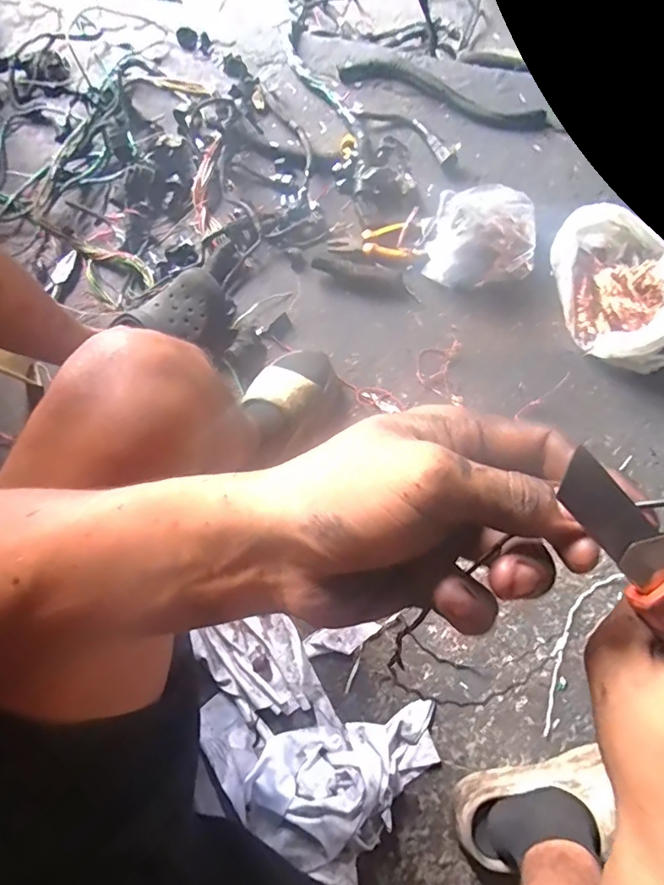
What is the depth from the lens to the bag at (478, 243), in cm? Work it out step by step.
Edges: (422, 237), (536, 237)
True size parallel to the image plane ≈ 18.5 cm
Size in the image = 536 - 422 = 114 px
Focal length ≈ 480 px
Depth = focal length * true size / size in the image = 480 * 18.5 / 114 = 77.9 cm
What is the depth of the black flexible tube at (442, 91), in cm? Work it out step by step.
Edges: (346, 63), (548, 124)
True size parallel to the image plane ≈ 39.3 cm
Size in the image = sqrt((548 - 346)^2 + (124 - 63)^2) = 211 px
Depth = focal length * true size / size in the image = 480 * 39.3 / 211 = 89.4 cm
